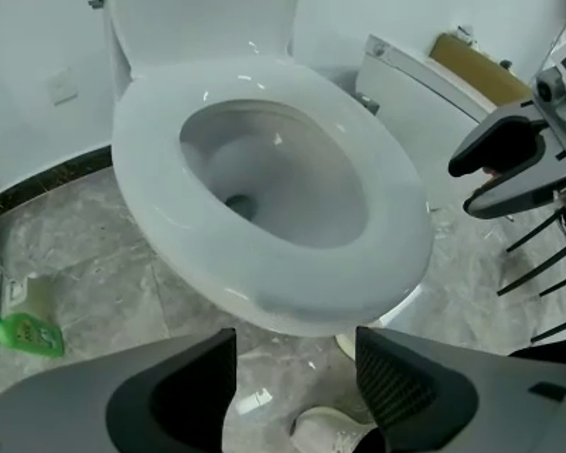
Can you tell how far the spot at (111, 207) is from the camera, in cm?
It's about 60.8 cm away.
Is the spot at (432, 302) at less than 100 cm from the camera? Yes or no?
yes
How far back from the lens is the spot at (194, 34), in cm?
29.1 cm, roughly.
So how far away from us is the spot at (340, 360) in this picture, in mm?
Around 476 mm.
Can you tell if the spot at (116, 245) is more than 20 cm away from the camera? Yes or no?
yes
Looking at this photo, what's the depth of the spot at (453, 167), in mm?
185 mm or so.
